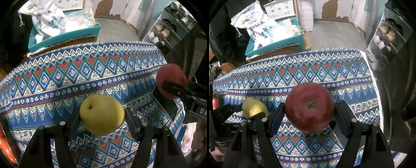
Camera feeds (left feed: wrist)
Tell me how far into the scene the tablecloth at (64,80) sits, measured from the camera.
Answer:
170 mm
Which object lies further away from the lens, the yellow pear at (102,114) or the spot at (112,26)?
Answer:
The spot at (112,26)
Of the two, the spot at (128,105) and the spot at (139,51), which one is farther back?
Answer:
The spot at (139,51)
what depth is the spot at (85,64) at
Answer:
192 mm
